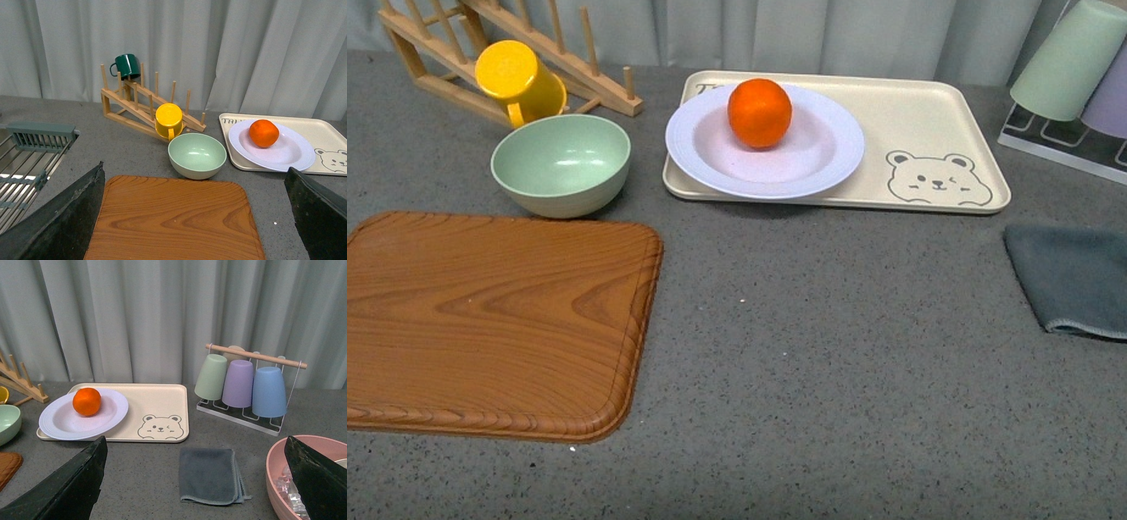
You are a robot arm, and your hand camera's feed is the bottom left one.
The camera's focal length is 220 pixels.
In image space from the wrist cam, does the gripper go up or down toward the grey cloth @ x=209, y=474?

Down.

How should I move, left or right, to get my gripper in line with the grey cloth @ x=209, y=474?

Right.

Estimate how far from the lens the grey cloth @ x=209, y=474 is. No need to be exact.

44 cm.

